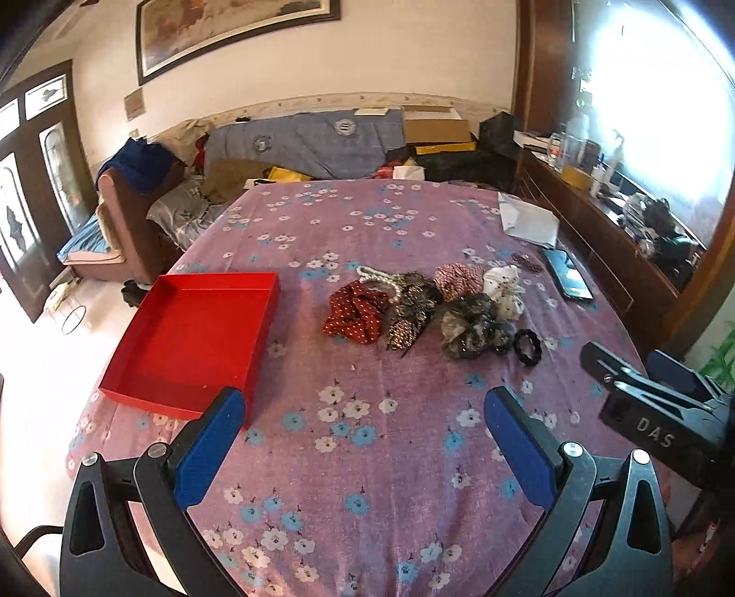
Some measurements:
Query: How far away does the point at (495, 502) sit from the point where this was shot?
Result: 208 mm
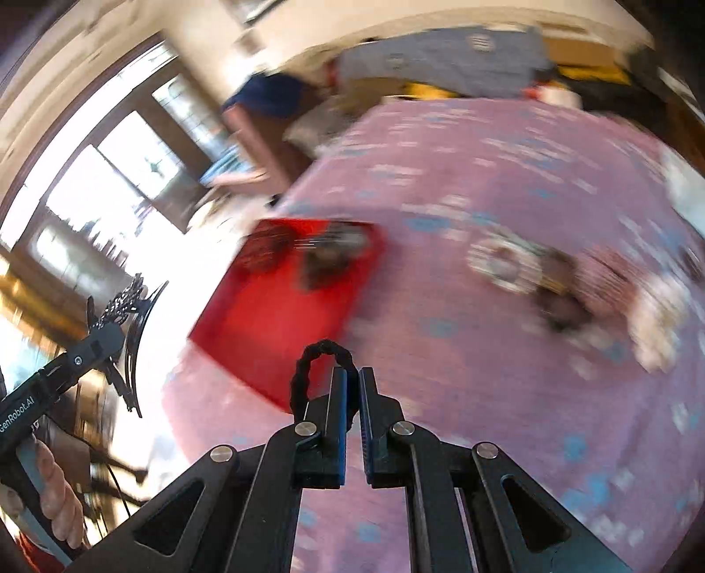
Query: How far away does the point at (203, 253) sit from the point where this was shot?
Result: 2378 mm
